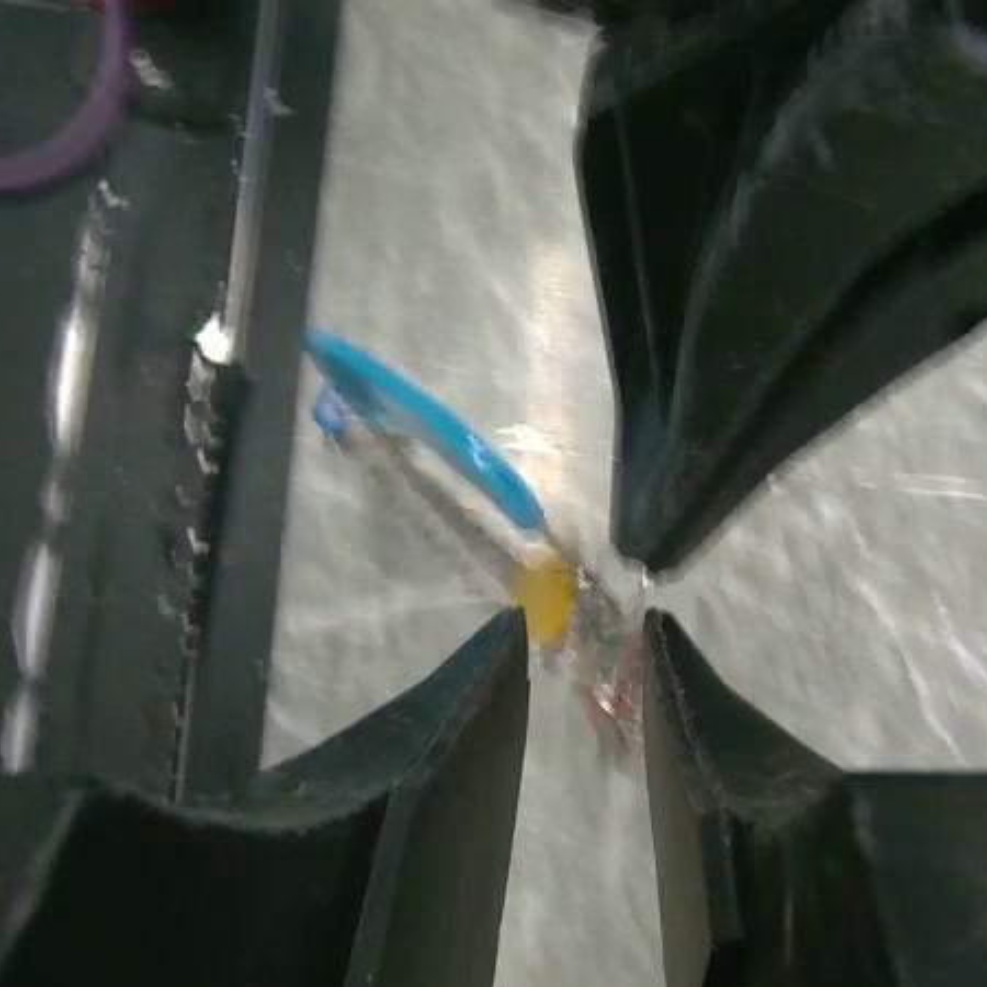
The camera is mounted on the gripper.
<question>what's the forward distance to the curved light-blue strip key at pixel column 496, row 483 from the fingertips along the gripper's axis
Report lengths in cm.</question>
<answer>~3.9 centimetres</answer>
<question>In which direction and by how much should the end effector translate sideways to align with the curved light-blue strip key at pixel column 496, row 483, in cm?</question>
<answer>1.9 centimetres left</answer>
